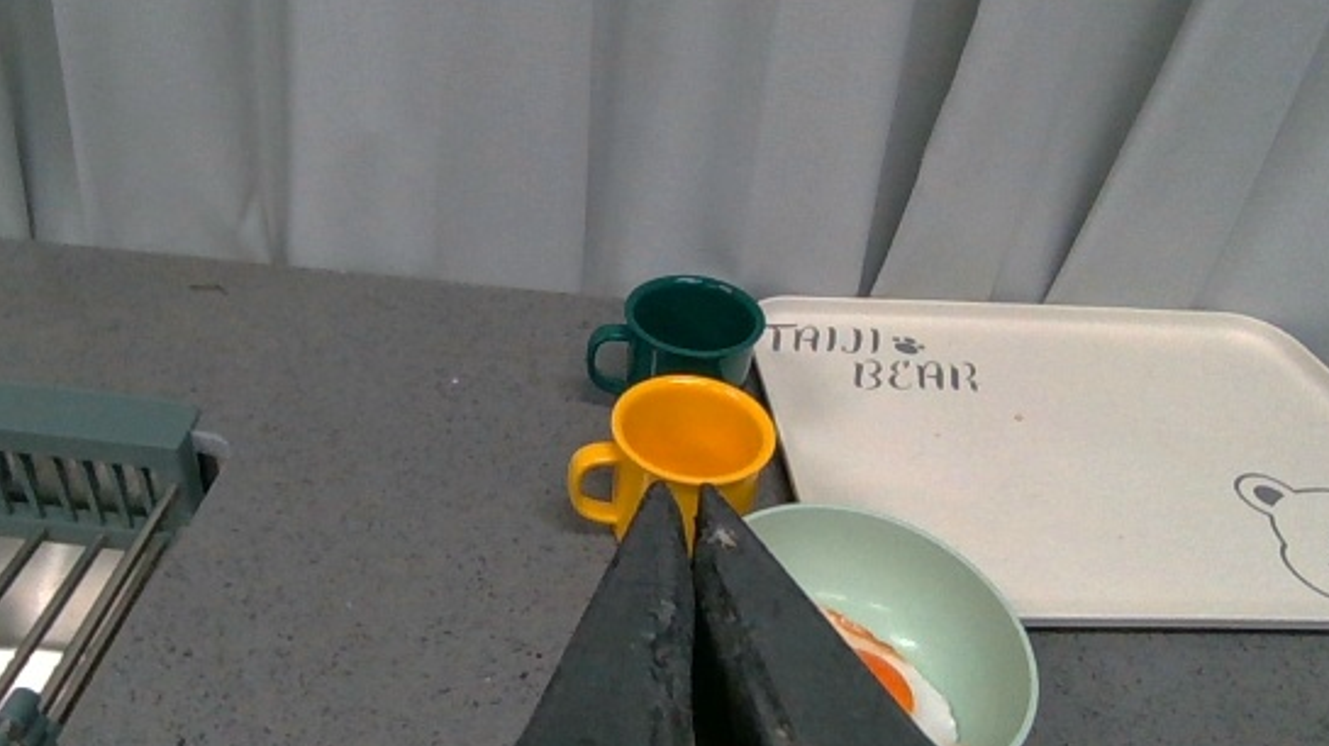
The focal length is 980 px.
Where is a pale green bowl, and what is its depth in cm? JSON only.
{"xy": [864, 566], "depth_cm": 42.6}
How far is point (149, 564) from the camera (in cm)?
50.9
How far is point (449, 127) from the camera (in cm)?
61.6
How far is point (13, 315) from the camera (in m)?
0.620
